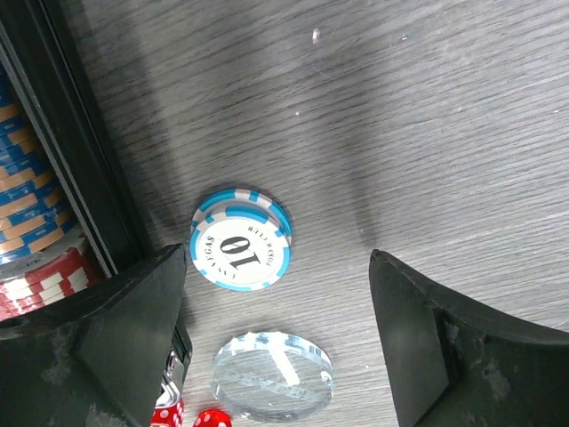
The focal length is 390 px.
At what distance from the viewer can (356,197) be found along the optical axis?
0.473ft

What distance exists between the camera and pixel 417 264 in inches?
6.28

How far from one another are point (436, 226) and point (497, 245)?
0.03 metres

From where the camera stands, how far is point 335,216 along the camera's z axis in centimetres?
14.9

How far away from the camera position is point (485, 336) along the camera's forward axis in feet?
0.22

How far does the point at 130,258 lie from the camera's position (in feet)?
0.43

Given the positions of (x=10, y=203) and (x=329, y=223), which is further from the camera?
(x=329, y=223)

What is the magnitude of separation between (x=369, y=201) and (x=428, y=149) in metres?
0.03

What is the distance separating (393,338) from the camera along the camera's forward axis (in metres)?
0.12

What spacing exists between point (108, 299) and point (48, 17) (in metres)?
0.08

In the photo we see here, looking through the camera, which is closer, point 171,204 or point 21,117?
point 21,117

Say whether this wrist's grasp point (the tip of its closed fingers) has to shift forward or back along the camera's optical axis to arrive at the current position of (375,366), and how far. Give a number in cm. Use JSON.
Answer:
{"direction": "forward", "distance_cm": 4.6}

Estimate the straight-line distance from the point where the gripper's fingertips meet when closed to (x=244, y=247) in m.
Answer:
0.01

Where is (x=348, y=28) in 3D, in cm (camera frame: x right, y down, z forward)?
(1.9, -5.5, 11.4)

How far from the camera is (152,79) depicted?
0.408 ft

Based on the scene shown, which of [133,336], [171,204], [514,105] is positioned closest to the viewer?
[133,336]

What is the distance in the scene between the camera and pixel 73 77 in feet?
0.37

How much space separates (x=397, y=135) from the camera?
13.1 cm

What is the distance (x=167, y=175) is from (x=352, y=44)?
79 millimetres

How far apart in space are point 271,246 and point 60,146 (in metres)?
0.08

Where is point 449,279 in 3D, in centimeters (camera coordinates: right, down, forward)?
(7.0, 2.8, 16.3)

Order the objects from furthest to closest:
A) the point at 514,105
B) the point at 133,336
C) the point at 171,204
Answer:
1. the point at 171,204
2. the point at 514,105
3. the point at 133,336

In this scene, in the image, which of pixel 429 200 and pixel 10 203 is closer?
pixel 10 203

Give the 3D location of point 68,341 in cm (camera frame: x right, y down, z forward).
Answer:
(-4.0, 2.3, 7.0)

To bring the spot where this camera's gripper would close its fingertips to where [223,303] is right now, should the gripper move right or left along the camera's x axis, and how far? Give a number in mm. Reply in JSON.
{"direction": "left", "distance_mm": 24}

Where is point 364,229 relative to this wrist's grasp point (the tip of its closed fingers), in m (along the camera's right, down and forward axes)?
(0.035, -0.011, 0.002)

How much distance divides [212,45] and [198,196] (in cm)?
5.5
